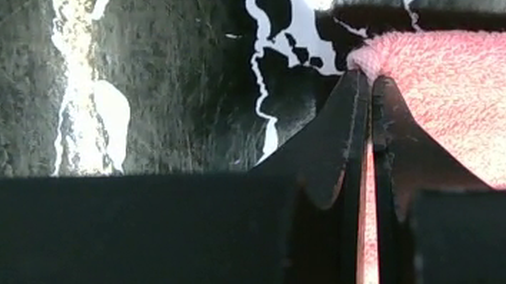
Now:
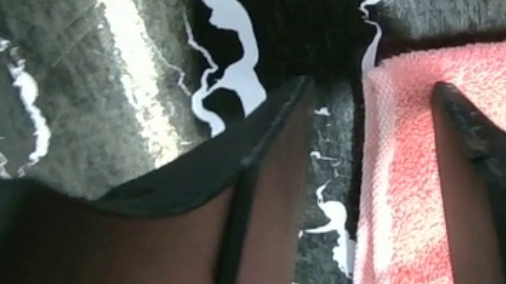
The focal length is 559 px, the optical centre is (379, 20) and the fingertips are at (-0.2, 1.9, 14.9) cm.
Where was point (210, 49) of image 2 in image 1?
out of view
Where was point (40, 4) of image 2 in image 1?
out of view
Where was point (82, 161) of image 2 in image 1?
[130, 34]
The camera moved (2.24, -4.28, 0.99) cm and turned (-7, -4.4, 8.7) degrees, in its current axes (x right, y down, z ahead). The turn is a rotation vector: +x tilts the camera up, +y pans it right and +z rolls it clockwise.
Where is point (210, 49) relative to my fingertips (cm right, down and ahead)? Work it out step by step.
Same point in image 1: out of view, so can't triangulate
Estimated depth ≈ 14.5 cm
Right of the camera = (x - centre x) * depth / focal length = (210 - 379) * 14.5 / 559 = -4.4 cm
Down from the camera = (y - centre y) * depth / focal length = (49 - 20) * 14.5 / 559 = 0.8 cm
From the fingertips = (right, down, depth) - fingertips = (-4.4, 0.8, 14.5) - (-0.2, 1.9, 14.9) = (-4.2, -1.1, -0.4) cm
Between the fingers? maybe
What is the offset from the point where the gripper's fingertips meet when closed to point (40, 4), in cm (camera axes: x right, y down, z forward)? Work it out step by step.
Same point in image 1: out of view, so can't triangulate
Estimated depth ≈ 13.2 cm
Right of the camera = (x - centre x) * depth / focal length = (40 - 379) * 13.2 / 559 = -8.0 cm
Down from the camera = (y - centre y) * depth / focal length = (4 - 20) * 13.2 / 559 = -0.4 cm
From the fingertips = (right, down, depth) - fingertips = (-8.0, -0.4, 13.2) - (-0.2, 1.9, 14.9) = (-7.8, -2.3, -1.7) cm
Between the fingers? no
